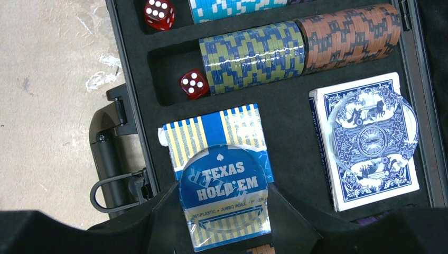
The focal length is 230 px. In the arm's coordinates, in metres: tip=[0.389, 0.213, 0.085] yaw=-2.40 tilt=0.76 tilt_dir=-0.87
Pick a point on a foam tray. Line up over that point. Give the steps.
Foam tray: at (159, 54)
Spot straight below the gripper: (224, 183)
Offset right in the picture: about -0.047 m
Offset up in the picture: about 0.093 m
Picture right, in the arm's axes = (cos(yaw), sin(yaw)) = (cos(-2.40), sin(-2.40)) = (-0.737, -0.675)
Picture up, in the arm's axes = (-sin(yaw), cos(yaw)) = (0.675, -0.737)
Move = offset right * picture right + offset up * picture up = -0.047 * (-0.737, -0.675) + 0.093 * (0.675, -0.737) = (0.097, -0.037) m
Target = tip + move = (0.389, 0.213) + (0.097, -0.037) = (0.486, 0.176) m
Distance to move = sqrt(0.097^2 + (-0.037)^2) = 0.104 m
Lined up before the move (within 0.02 m)? 0.104 >= 0.02, so no
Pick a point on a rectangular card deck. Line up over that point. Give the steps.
Rectangular card deck: at (369, 178)
Spot straight below the gripper: (224, 183)
Offset right in the picture: about 0.105 m
Offset up in the picture: about 0.001 m
Picture right, in the arm's axes = (cos(yaw), sin(yaw)) = (cos(-2.40), sin(-2.40)) = (-0.737, -0.675)
Picture up, in the arm's axes = (-sin(yaw), cos(yaw)) = (0.675, -0.737)
Move = offset right * picture right + offset up * picture up = 0.105 * (-0.737, -0.675) + 0.001 * (0.675, -0.737) = (-0.077, -0.072) m
Target = tip + move = (0.389, 0.213) + (-0.077, -0.072) = (0.312, 0.141) m
Distance to move = sqrt((-0.077)^2 + (-0.072)^2) = 0.105 m
Lined up before the move (within 0.02 m)? 0.105 >= 0.02, so no
